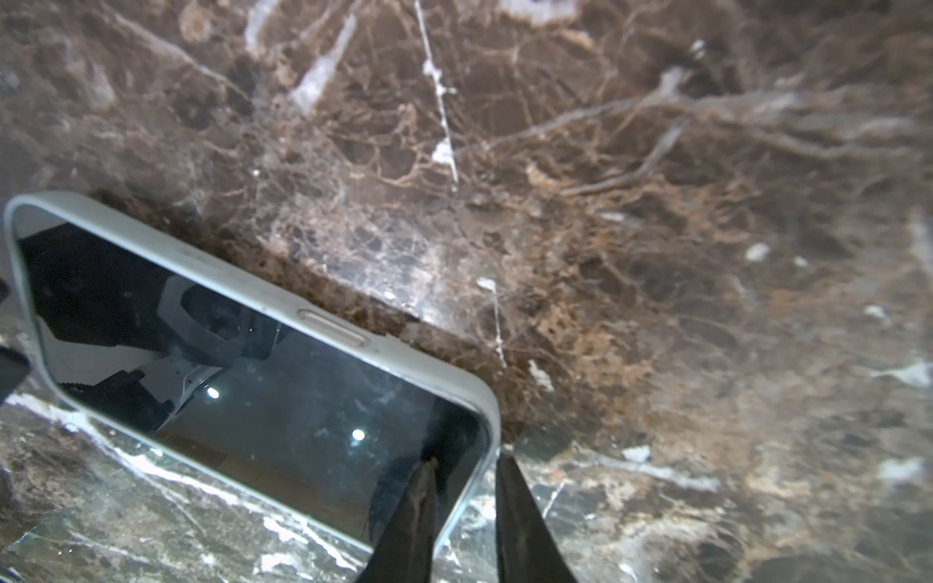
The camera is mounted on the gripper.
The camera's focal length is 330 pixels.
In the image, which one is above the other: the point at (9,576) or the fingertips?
The fingertips appear above the point at (9,576) in the image.
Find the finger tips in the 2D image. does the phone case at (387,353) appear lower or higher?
In the 2D image, the phone case at (387,353) appears higher than the finger tips.
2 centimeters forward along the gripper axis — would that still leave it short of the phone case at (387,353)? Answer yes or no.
No
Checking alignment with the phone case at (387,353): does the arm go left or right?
The phone case at (387,353) lies to the gripper's left.
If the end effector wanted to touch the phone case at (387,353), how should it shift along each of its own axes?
The TCP reaches the phone case at (387,353) after a tool-frame translation of 2.0 centimeters to the left, 3.3 centimeters up and 1.0 centimeters forward.
